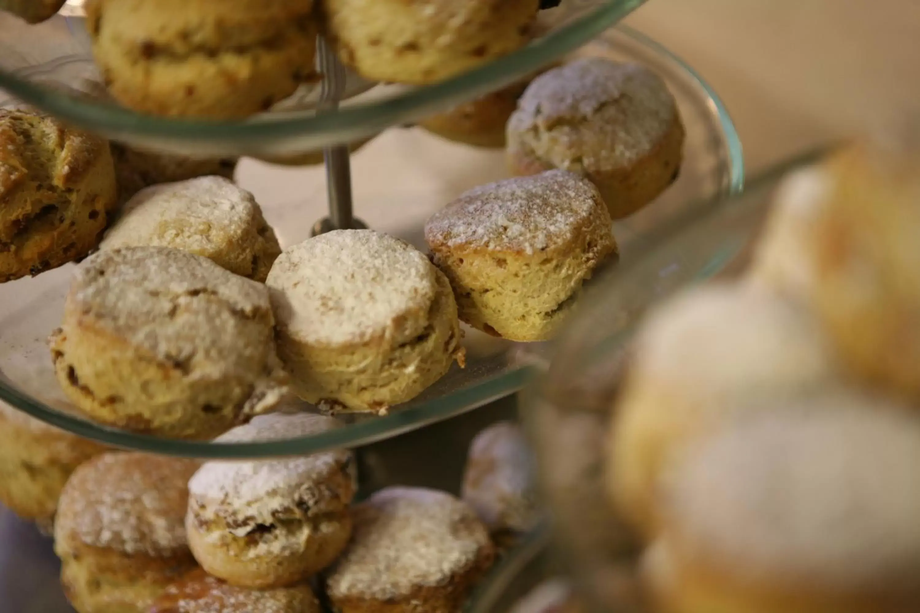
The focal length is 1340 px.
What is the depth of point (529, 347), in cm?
39.4
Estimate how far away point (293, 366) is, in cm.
36.3
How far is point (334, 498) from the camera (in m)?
0.411
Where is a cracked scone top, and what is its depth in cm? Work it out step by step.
Position in the image: (167, 343)
Opposite edges: (64, 317), (285, 374)
Span in the image = √((285 − 64)² + (374 − 317)²) = 228 px
Real span ≈ 5.9 cm
Depth = focal length × real span ÷ span in the image = 1340 × 5.9 ÷ 228 = 34.7 cm
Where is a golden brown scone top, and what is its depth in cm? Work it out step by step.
Position in the image: (594, 113)
Opposite edges: (508, 122), (675, 106)
Span in the image = √((675 − 508)² + (122 − 106)²) = 168 px
Real span ≈ 5.7 cm
Depth = focal length × real span ÷ span in the image = 1340 × 5.7 ÷ 168 = 45.5 cm
